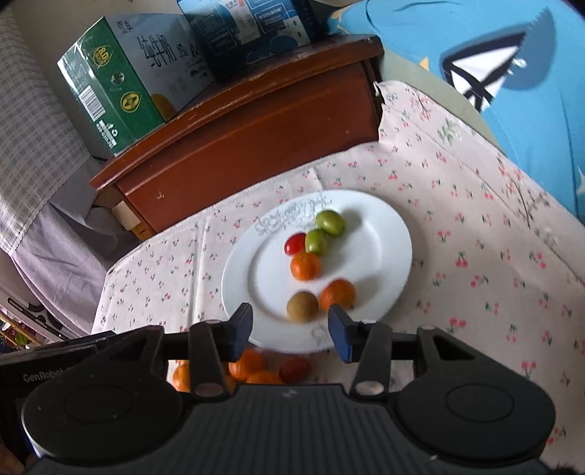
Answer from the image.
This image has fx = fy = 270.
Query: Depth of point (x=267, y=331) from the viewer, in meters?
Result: Looks like 0.240 meters.
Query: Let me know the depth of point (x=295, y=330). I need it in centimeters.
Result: Maybe 23.2 centimeters.
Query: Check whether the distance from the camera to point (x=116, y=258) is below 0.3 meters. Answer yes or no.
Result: no
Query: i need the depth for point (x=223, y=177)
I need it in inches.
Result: Roughly 16.3 inches from the viewpoint.
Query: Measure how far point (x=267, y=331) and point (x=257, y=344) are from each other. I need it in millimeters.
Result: Just about 16 millimeters.
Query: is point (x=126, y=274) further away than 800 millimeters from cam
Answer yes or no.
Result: no
